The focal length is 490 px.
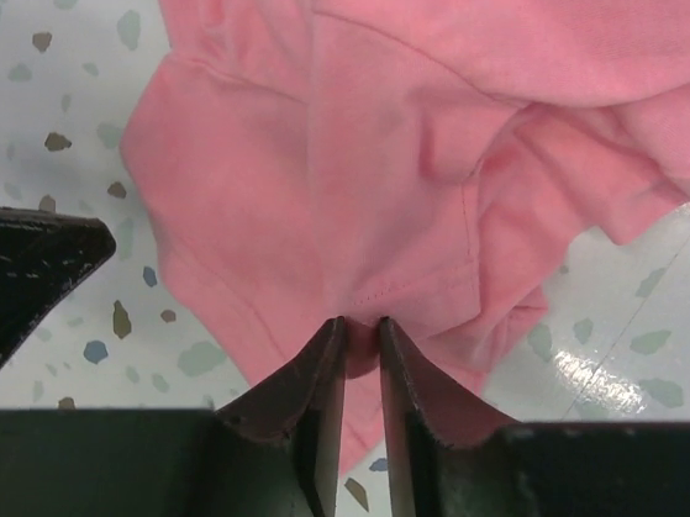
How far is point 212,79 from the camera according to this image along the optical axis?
19.6cm

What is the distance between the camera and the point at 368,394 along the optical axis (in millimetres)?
209

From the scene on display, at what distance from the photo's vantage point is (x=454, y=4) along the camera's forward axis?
11.9cm

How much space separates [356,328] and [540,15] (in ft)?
0.32

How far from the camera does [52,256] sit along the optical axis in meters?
0.14

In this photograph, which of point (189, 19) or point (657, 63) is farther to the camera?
point (189, 19)

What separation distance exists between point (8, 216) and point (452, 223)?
0.12 m

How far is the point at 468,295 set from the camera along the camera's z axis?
0.15 m

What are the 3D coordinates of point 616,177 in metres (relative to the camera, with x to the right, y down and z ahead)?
(0.083, -0.025, 0.144)

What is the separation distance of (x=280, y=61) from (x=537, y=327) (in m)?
0.14

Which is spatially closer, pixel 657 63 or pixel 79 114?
pixel 657 63

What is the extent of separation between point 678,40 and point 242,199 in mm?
155

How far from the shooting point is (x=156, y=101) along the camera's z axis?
202mm

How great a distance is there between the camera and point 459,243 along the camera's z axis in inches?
5.77

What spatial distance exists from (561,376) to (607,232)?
64 mm

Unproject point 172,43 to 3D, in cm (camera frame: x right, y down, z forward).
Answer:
(-7.0, -8.7, 20.2)

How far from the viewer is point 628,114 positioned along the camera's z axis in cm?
12.2

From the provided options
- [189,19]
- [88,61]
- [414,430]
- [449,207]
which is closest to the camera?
[414,430]

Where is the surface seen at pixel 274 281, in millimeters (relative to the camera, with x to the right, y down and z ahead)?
(-31, 10, 214)

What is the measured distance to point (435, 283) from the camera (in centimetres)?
14.8

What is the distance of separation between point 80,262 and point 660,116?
16.7 centimetres

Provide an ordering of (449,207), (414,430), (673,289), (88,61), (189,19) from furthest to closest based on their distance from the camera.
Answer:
(88,61) → (189,19) → (673,289) → (449,207) → (414,430)

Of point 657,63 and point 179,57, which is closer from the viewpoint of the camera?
point 657,63
